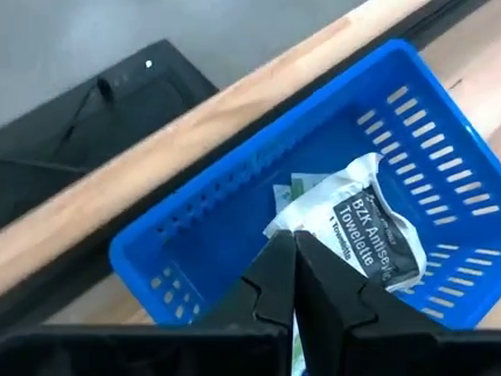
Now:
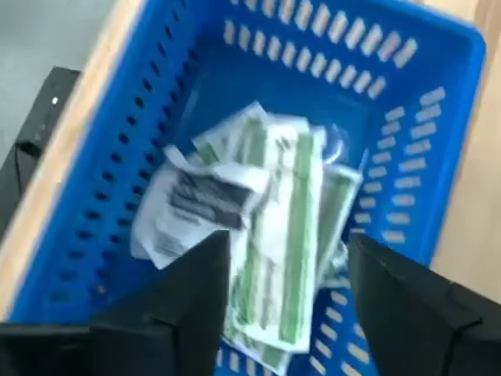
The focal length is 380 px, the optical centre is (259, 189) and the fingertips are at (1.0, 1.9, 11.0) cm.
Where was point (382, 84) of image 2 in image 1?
[452, 220]
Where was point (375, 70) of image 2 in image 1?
[454, 208]
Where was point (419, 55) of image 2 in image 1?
[496, 217]
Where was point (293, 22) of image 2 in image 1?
[419, 141]
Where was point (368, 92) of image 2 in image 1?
[436, 219]
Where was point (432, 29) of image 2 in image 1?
out of view
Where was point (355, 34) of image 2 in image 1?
[458, 177]
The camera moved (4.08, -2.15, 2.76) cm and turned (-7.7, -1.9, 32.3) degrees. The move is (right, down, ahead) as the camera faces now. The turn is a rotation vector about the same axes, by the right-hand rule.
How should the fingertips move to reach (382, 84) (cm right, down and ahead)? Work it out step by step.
Match in image 1: (452, 220)
Lens distortion: small
With the camera's turn undone = (452, 220) rotated by (7.7, 1.9, -32.3) degrees = (443, 56)
Disparity in x = 443 − 382 = 61 px
Pixels from centre = 443 − 259 = 184 px
Depth = (focal length × move right − pixels from centre × move ahead) / disparity = (380 × 4.08 − 184 × 2.76) / 61 = (1550.4 − 507.84) / 61 = 1042.56 / 61 = 17.1 cm
Right of the camera = (x − centre x) × depth / focal length = (382 − 259) × 17.1 / 380 = 5.5 cm
Down from the camera = (y − centre y) × depth / focal length = (84 − 189) × 17.1 / 380 = -4.7 cm
Offset = (right, down, depth) − fingertips = (5.5, -4.7, 17.1) − (1.0, 1.9, 11.0) = (4.5, -6.6, 6.1) cm
Would the fingertips close on that exact spot? no
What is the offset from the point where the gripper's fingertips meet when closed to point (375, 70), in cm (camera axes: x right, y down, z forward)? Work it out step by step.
Match in image 1: (454, 208)
Lens distortion: small
With the camera's turn undone = (454, 208) rotated by (7.7, 1.9, -32.3) degrees = (439, 44)
Disparity in x = 439 − 375 = 64 px
Pixels from centre = 439 − 259 = 180 px
Depth = (focal length × move right − pixels from centre × move ahead) / disparity = (380 × 4.08 − 180 × 2.76) / 64 = (1550.4 − 496.8) / 64 = 1053.6 / 64 = 16.5 cm
Right of the camera = (x − centre x) × depth / focal length = (375 − 259) × 16.5 / 380 = 5.0 cm
Down from the camera = (y − centre y) × depth / focal length = (70 − 189) × 16.5 / 380 = -5.2 cm
Offset = (right, down, depth) − fingertips = (5.0, -5.2, 16.5) − (1.0, 1.9, 11.0) = (4.0, -7.1, 5.5) cm
Would the fingertips close on that exact spot? no
